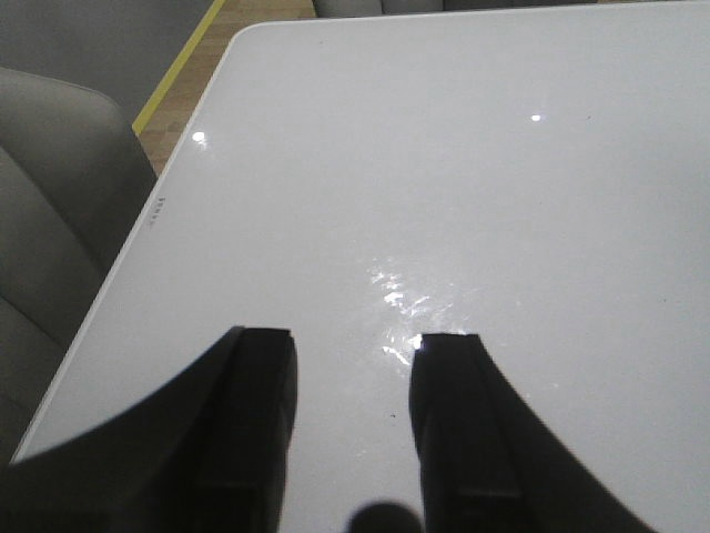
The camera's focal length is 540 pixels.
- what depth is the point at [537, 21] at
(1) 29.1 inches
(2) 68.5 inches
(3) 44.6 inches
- 1
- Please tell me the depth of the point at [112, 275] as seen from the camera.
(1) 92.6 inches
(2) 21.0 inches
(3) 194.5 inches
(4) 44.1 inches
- 2
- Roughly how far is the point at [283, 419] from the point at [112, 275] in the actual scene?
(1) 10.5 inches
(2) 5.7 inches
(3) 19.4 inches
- 3
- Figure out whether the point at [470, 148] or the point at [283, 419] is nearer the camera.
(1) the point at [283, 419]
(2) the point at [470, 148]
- 1
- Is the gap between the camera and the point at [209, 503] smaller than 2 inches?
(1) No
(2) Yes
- 1
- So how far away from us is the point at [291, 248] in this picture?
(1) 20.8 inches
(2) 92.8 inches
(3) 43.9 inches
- 1
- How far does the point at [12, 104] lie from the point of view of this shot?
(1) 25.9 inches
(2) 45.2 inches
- 1
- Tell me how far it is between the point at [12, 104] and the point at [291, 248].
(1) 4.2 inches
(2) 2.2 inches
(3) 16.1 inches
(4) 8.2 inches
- 3
